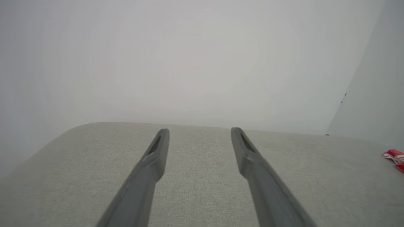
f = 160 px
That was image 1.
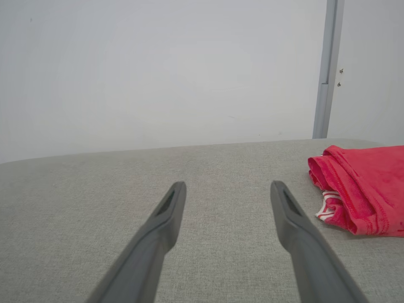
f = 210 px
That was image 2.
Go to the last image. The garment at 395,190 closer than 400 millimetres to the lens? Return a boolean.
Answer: true
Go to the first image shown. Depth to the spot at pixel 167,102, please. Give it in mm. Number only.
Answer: 597
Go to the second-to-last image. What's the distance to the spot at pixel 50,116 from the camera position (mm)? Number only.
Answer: 575
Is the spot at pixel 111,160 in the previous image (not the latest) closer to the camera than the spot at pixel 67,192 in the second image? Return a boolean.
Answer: true
